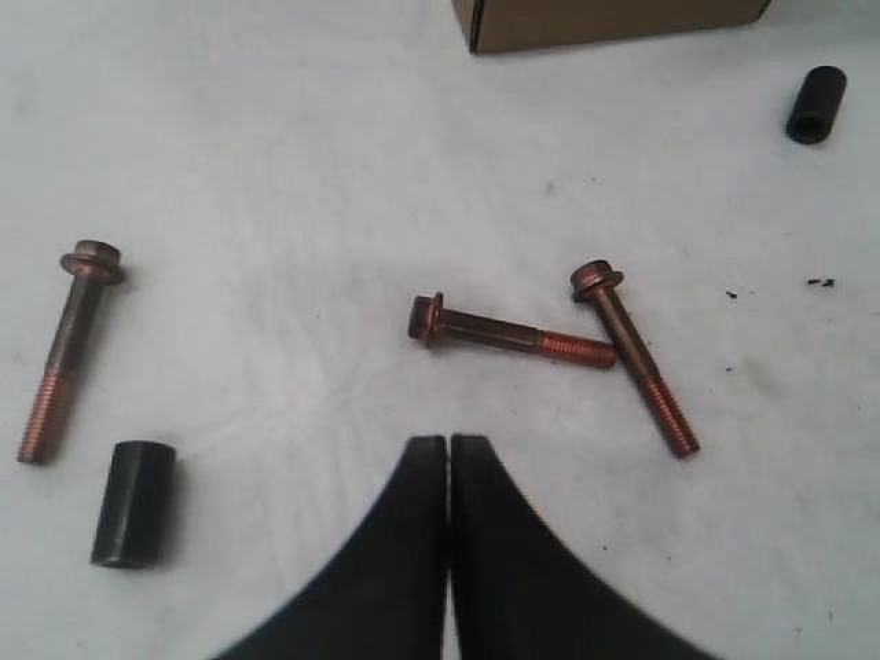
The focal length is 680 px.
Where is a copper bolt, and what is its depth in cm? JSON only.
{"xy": [429, 319], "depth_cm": 23.2}
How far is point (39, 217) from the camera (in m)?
0.253
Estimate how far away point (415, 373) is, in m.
0.240
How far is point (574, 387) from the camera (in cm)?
24.4
